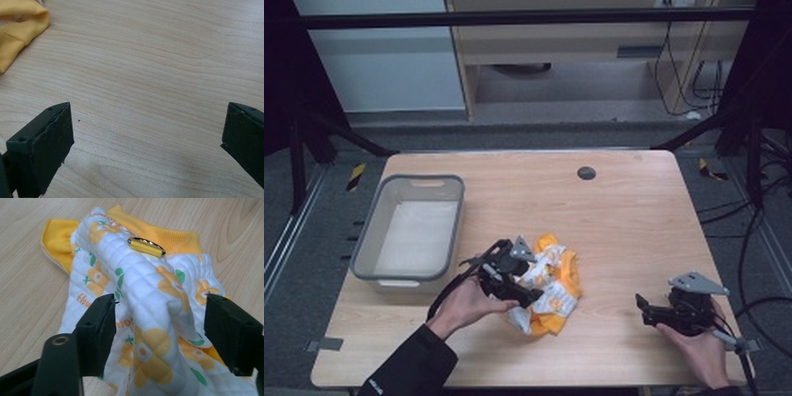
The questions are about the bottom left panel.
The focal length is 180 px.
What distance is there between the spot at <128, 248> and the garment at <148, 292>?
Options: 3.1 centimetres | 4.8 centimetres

3.1 centimetres

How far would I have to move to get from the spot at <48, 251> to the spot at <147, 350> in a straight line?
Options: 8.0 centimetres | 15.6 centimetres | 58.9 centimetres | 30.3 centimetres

15.6 centimetres

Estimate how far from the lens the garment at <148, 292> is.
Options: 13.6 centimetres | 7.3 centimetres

7.3 centimetres

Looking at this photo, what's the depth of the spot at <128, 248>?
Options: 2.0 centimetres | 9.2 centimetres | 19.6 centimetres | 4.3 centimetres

9.2 centimetres

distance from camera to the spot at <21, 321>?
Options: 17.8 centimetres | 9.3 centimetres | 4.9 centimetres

17.8 centimetres

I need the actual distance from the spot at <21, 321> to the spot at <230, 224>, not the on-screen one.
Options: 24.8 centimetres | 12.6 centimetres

24.8 centimetres

